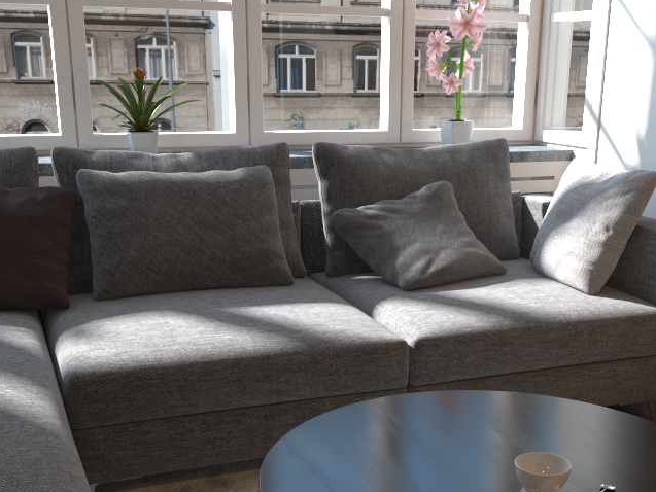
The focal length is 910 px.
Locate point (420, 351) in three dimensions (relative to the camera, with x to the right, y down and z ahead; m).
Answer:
(0.27, 0.30, 2.62)

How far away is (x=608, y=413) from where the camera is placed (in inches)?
72.3

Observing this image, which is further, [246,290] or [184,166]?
[184,166]

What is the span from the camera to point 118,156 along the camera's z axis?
3.18 m

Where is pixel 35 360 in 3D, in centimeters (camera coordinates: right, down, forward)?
(-75, 30, 235)

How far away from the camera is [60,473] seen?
66.0 inches

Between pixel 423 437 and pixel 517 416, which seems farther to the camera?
pixel 517 416

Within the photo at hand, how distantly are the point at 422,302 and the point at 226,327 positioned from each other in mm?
669

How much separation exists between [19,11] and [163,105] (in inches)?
369

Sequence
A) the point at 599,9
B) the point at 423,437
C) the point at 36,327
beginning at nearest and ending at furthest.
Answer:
the point at 423,437
the point at 36,327
the point at 599,9

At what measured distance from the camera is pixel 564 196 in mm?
3261

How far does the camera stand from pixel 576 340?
2.80 metres

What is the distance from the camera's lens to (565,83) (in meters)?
29.8

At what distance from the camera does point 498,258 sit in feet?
11.7

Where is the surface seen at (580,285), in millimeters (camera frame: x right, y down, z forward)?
(850, 132, 3045)

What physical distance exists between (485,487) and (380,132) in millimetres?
2760

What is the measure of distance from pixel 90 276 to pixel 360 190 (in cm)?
101

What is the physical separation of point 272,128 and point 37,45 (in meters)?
14.5

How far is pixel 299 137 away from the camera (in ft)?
13.1

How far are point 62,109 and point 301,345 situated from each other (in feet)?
5.43

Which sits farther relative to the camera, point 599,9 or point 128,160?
point 599,9

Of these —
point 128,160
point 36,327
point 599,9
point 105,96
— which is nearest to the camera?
point 36,327

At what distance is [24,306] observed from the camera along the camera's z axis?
9.16 ft
